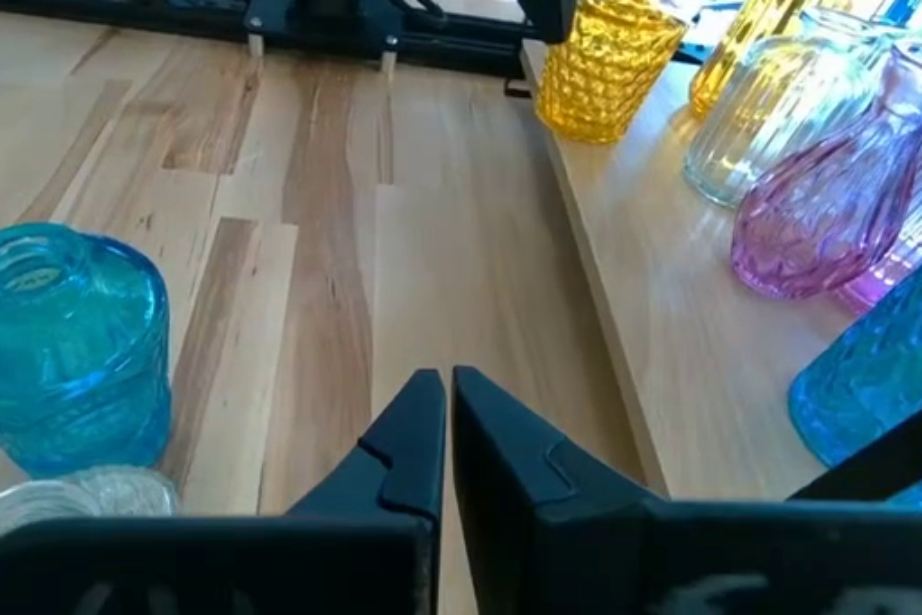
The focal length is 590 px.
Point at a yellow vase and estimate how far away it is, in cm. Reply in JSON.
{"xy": [773, 15], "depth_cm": 35.5}
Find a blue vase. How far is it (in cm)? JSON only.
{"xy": [40, 329], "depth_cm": 16.8}
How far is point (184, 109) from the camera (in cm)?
40.5
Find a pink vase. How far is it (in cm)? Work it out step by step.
Position in the image: (825, 202)
Opposite edges: (823, 140), (903, 221)
Apparent span = sqrt((903 - 823)^2 + (221 - 140)^2) = 114 px
Actual span: about 4.6 cm
Depth = focal length * actual span / apparent span = 590 * 4.6 / 114 = 23.8 cm
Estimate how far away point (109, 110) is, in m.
0.392
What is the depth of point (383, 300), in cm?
30.8
